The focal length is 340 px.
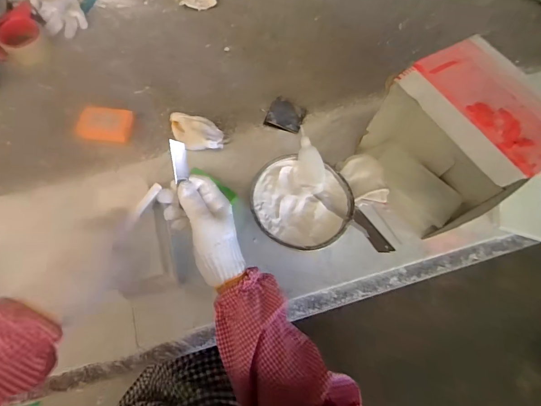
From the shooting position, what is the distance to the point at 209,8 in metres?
0.790

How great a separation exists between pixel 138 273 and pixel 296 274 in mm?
245

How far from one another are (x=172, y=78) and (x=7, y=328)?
56.6 centimetres

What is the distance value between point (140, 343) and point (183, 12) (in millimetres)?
731

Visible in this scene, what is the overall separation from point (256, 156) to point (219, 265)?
273 millimetres

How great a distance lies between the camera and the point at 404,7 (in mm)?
837

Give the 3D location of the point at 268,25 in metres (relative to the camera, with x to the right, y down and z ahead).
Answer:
(-0.006, -0.440, 0.797)

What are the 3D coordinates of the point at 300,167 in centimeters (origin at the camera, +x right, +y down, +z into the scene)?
(4.9, -6.2, 57.4)

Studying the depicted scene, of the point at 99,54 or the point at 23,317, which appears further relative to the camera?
the point at 99,54

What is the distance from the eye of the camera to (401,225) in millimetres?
612

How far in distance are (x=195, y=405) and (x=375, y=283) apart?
1.104 ft

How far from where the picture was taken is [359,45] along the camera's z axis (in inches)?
31.97

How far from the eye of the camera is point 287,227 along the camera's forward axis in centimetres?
55.3

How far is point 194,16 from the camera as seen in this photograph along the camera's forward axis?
2.567 feet

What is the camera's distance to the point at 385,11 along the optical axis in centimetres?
84.6

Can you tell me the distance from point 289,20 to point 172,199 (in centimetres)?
61.1

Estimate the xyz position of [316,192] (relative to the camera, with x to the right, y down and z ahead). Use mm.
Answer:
(73, -21, 571)

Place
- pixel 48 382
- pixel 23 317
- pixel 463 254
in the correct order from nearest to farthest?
pixel 23 317
pixel 48 382
pixel 463 254

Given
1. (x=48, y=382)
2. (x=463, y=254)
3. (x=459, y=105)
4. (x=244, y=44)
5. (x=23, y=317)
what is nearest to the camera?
(x=23, y=317)

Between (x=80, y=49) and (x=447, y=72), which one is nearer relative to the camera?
(x=447, y=72)

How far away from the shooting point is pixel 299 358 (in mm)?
411

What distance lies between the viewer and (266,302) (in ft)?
1.354

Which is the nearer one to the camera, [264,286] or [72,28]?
[264,286]
